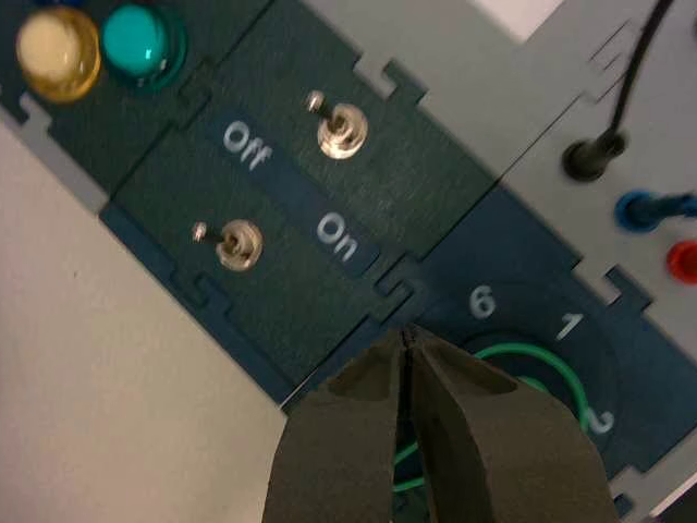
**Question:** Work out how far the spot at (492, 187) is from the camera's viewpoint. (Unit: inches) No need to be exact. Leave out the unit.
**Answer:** 6

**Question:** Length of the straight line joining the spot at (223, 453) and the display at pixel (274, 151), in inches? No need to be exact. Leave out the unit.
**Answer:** Not visible.

